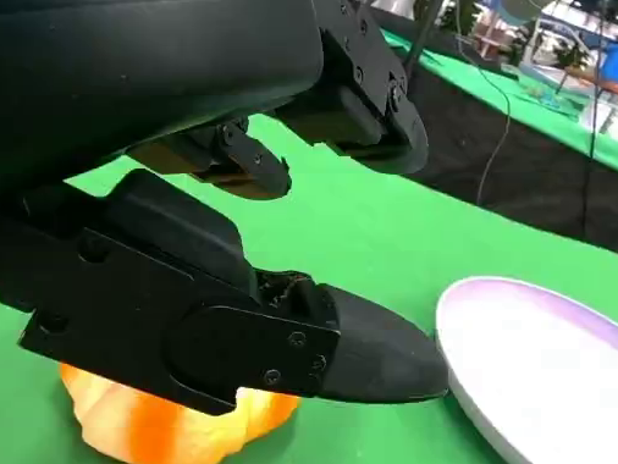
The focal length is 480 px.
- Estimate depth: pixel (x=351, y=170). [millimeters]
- Around 569 mm
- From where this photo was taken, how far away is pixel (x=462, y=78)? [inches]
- Around 38.4 in
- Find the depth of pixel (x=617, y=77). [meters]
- Around 1.000 m
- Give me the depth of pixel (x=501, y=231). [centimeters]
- Around 54.7 cm
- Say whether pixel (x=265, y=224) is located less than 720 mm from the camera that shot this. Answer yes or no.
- Yes
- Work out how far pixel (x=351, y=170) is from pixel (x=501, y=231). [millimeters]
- Around 188 mm
